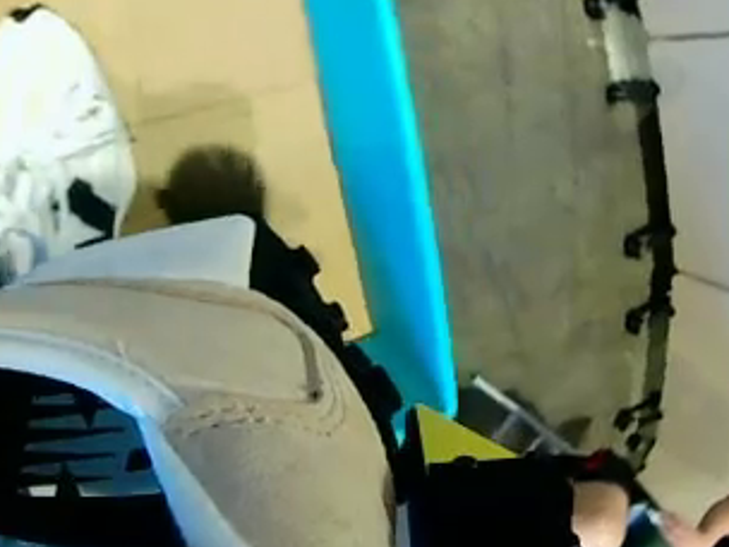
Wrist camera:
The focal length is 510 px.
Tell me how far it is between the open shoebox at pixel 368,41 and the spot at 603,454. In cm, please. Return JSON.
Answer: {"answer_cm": 111.6}
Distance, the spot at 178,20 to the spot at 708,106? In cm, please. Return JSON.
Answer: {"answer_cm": 147.1}
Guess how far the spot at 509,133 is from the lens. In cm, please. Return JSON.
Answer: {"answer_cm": 131.8}
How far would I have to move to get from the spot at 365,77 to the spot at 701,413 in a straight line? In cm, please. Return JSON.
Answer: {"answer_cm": 201.2}
